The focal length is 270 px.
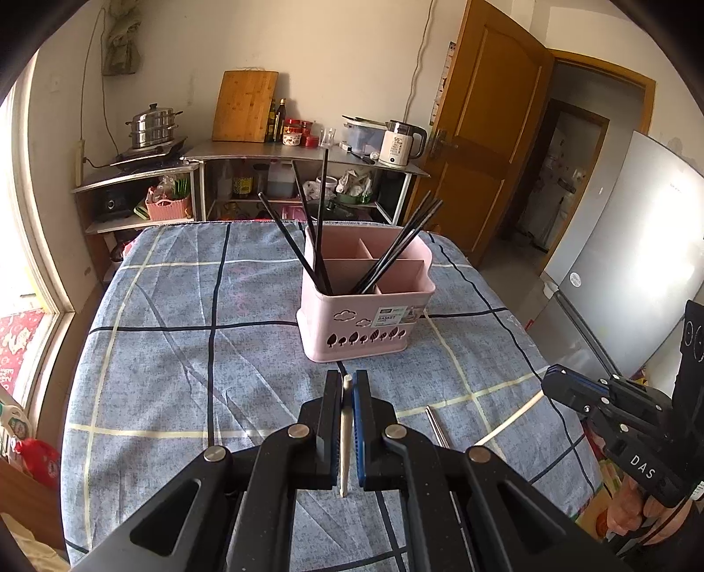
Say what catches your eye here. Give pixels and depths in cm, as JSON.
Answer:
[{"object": "pink basket", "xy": [365, 321], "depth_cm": 31.4}, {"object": "counter", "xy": [249, 150], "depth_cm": 106.0}]

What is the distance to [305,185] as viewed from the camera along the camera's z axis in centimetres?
145.9

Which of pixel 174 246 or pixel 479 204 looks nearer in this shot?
pixel 174 246

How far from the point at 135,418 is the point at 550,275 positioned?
3.225 m

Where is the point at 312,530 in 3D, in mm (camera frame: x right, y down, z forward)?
(-34, 208, 188)

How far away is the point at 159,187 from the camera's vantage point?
3.174ft

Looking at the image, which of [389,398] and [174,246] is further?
[174,246]

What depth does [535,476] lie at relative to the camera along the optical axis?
9.73 inches

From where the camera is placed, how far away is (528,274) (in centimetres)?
242.5

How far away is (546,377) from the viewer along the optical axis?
141 mm

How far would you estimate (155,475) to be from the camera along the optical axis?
182mm

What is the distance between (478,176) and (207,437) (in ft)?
5.935

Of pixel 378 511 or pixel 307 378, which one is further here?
pixel 307 378

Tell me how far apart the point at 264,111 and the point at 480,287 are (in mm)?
1394

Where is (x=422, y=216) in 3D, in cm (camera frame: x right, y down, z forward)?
(8.3, -10.4, 28.6)

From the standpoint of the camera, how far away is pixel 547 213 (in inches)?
112.33

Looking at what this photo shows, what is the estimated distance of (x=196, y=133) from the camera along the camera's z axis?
1136 mm

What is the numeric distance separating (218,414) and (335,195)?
58.21 inches
